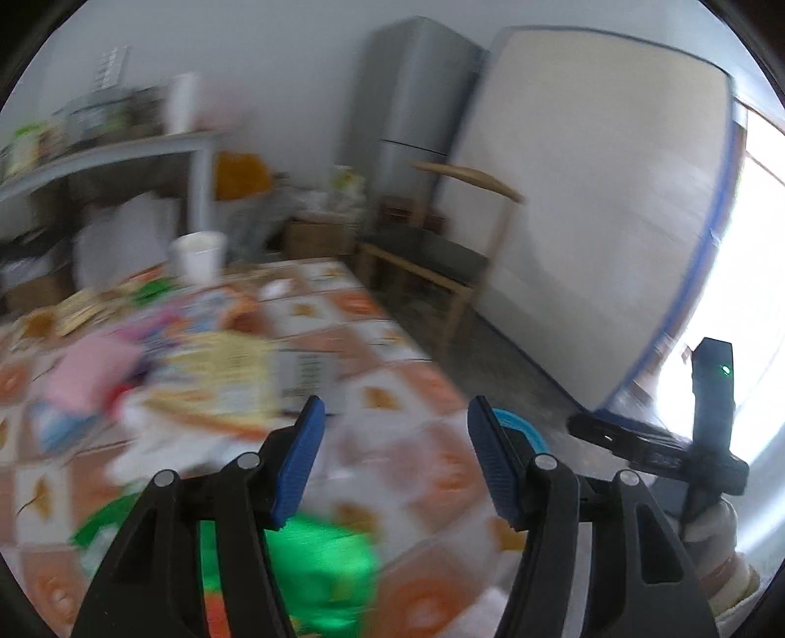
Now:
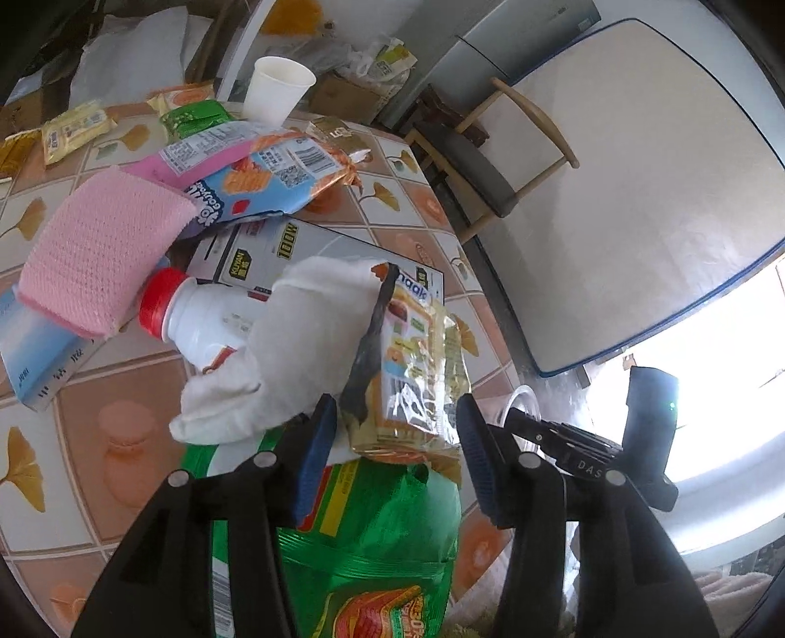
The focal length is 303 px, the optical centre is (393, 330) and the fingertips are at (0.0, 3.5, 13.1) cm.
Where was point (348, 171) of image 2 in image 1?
[244, 304]
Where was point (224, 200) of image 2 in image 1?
[164, 342]
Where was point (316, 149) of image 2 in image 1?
[217, 295]
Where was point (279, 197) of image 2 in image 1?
[196, 333]
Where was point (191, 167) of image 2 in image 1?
[144, 326]
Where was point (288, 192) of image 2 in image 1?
[201, 329]
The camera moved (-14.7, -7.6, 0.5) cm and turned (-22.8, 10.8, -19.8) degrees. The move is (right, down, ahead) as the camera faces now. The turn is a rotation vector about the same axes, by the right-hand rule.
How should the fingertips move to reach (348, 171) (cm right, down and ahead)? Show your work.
In image 1: (244, 304)
Lens distortion: too large to triangulate
Depth ≈ 23.7 cm
Right of the camera ≈ -3.9 cm
Down from the camera ≈ -14.0 cm
Offset = (right, down, depth) − fingertips = (-3.9, -14.0, 23.7) − (0.0, 3.5, 13.1) = (-3.9, -17.5, 10.6) cm
Between the fingers? no
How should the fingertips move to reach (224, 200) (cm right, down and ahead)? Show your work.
In image 1: (164, 342)
Lens distortion: too large to triangulate
Depth ≈ 17.8 cm
Right of the camera ≈ -12.1 cm
Down from the camera ≈ -9.4 cm
Offset = (right, down, depth) − fingertips = (-12.1, -9.4, 17.8) − (0.0, 3.5, 13.1) = (-12.1, -12.9, 4.7) cm
Between the fingers? no
